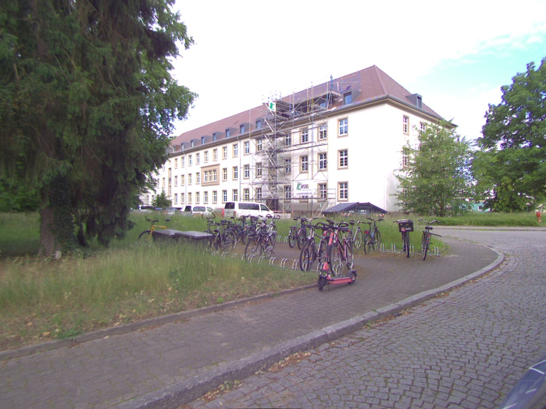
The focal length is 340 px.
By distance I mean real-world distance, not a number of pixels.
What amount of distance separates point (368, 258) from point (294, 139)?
3511 cm

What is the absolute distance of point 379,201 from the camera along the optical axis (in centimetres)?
3442

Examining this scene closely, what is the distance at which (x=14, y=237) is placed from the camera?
541 inches

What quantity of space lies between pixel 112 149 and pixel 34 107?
2.09 metres

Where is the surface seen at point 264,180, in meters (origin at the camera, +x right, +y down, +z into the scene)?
(-1.22, -3.29, 47.64)

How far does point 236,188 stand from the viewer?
52692mm

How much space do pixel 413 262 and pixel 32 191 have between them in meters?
8.91

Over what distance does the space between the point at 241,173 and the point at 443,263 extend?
44280 mm

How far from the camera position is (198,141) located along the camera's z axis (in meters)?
65.3

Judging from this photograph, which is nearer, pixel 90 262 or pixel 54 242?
pixel 90 262

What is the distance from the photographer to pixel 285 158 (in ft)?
147

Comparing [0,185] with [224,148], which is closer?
[0,185]

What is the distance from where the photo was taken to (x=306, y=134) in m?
44.1

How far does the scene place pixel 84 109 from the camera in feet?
22.1

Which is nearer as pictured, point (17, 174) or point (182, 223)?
point (17, 174)

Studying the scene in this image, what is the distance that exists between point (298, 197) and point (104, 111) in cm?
3297

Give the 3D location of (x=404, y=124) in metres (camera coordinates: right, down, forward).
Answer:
(14.04, -8.23, 36.24)

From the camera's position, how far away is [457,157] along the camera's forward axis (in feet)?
95.6

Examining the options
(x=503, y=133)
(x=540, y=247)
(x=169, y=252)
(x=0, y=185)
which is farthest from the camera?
(x=503, y=133)

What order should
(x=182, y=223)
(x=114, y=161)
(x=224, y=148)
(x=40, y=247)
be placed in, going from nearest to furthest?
(x=114, y=161)
(x=40, y=247)
(x=182, y=223)
(x=224, y=148)

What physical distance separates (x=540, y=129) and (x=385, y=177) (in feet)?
55.8

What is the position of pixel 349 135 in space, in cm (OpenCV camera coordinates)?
(839, -725, 3718)

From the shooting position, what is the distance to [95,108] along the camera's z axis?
6458 mm
